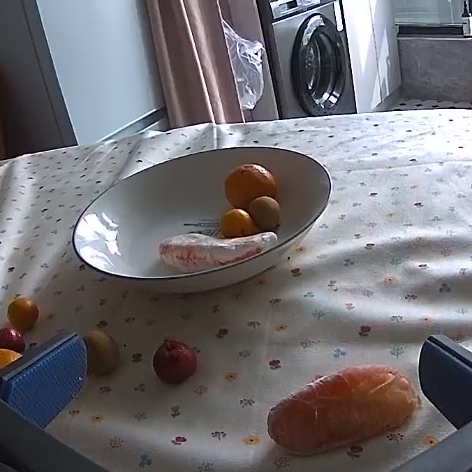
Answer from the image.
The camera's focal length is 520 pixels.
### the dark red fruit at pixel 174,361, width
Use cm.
about 2.5 centimetres

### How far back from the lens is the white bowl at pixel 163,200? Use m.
about 0.476 metres

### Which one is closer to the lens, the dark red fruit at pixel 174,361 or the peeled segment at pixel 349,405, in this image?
the peeled segment

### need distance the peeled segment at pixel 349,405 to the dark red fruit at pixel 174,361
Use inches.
about 4.2 inches

